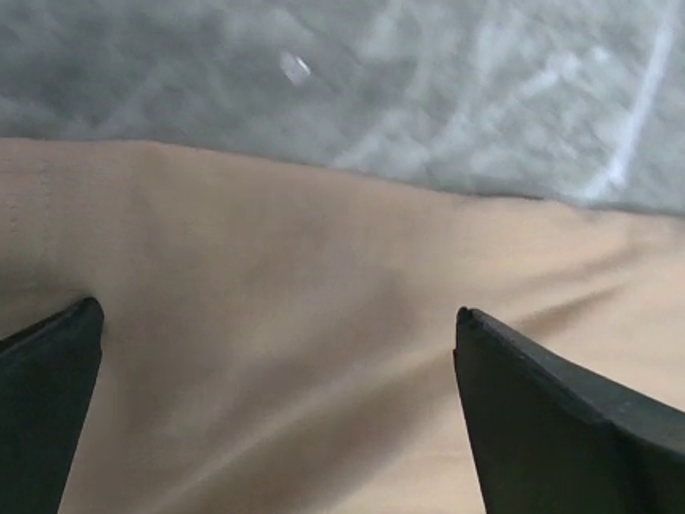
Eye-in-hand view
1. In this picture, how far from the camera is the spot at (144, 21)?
13.6 cm or so.
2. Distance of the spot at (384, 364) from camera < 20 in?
Yes.
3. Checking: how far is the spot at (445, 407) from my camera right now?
22.7 cm, roughly.
